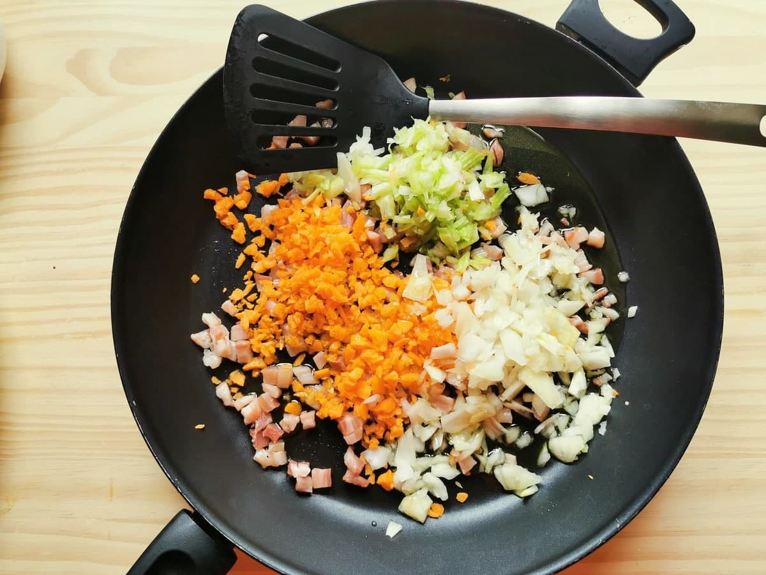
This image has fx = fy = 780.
Prompt: Determine whether point (207, 199) is located at a distance greater than 20 cm from the camera.
Response: yes

Prompt: From the spatula slot @ (292, 73), how far is point (207, 199) in cm?
Response: 7.2

Prompt: What depth would a depth sensor at the camera report for the spatula slot @ (292, 73) in cm?
Response: 36.8

Prompt: I'm wondering how far point (623, 236) is from point (231, 490). In cm, please.
Response: 21.9

